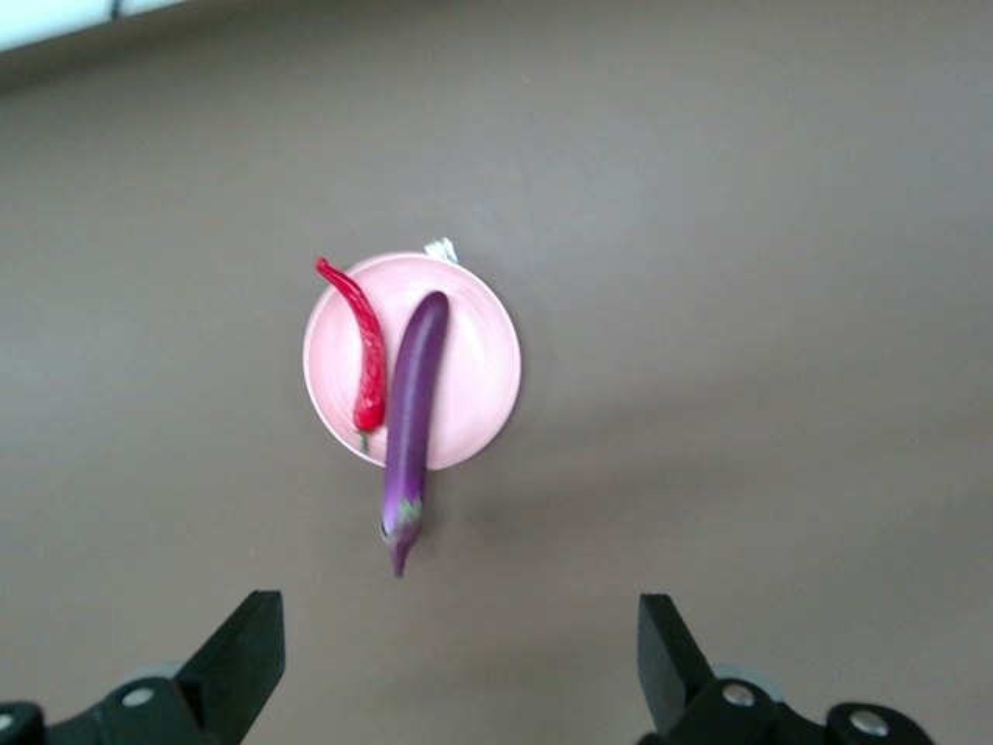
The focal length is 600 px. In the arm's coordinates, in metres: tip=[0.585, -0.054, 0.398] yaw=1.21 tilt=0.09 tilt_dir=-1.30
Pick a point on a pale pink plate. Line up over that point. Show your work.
Pale pink plate: pixel (481, 360)
Going straight down, the gripper lands at: (523, 383)
Gap right in the image ≈ -0.038 m
Gap up in the image ≈ 0.023 m
Image right, in the arm's axes = (cos(yaw), sin(yaw)) = (cos(1.21), sin(1.21)) = (0.353, 0.936)
Image up, in the arm's axes = (-sin(yaw), cos(yaw)) = (-0.936, 0.353)
Move = gap right × image right + gap up × image up = -0.038 × (0.353, 0.936) + 0.023 × (-0.936, 0.353) = (-0.035, -0.027) m
Target = tip + move = (0.585, -0.054) + (-0.035, -0.027) = (0.550, -0.081) m
Distance to move = √((-0.035)² + (-0.027)²) = 0.044 m
Already lined up (within 0.02 m)? 0.044 ≥ 0.02, so no
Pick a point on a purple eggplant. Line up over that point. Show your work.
Purple eggplant: pixel (419, 357)
Going straight down, the gripper lands at: (523, 383)
Gap right in the image ≈ -0.089 m
Gap up in the image ≈ 0.030 m
Image right, in the arm's axes = (cos(yaw), sin(yaw)) = (cos(1.21), sin(1.21)) = (0.353, 0.936)
Image up, in the arm's axes = (-sin(yaw), cos(yaw)) = (-0.936, 0.353)
Move = gap right × image right + gap up × image up = -0.089 × (0.353, 0.936) + 0.030 × (-0.936, 0.353) = (-0.059, -0.073) m
Target = tip + move = (0.585, -0.054) + (-0.059, -0.073) = (0.526, -0.127) m
Distance to move = √((-0.059)² + (-0.073)²) = 0.094 m
Already lined up (within 0.02 m)? 0.094 ≥ 0.02, so no
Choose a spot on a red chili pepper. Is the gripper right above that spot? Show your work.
Red chili pepper: pixel (370, 402)
Going straight down, the gripper lands at: (523, 383)
Gap right in the image ≈ -0.139 m
Gap up in the image ≈ -0.012 m
Image right, in the arm's axes = (cos(yaw), sin(yaw)) = (cos(1.21), sin(1.21)) = (0.353, 0.936)
Image up, in the arm's axes = (-sin(yaw), cos(yaw)) = (-0.936, 0.353)
Move = gap right × image right + gap up × image up = -0.139 × (0.353, 0.936) + (-0.012) × (-0.936, 0.353) = (-0.038, -0.134) m
Target = tip + move = (0.585, -0.054) + (-0.038, -0.134) = (0.547, -0.188) m
Distance to move = √((-0.038)² + (-0.134)²) = 0.139 m
Lined up (within 0.02 m)? 0.139 ≥ 0.02, so no
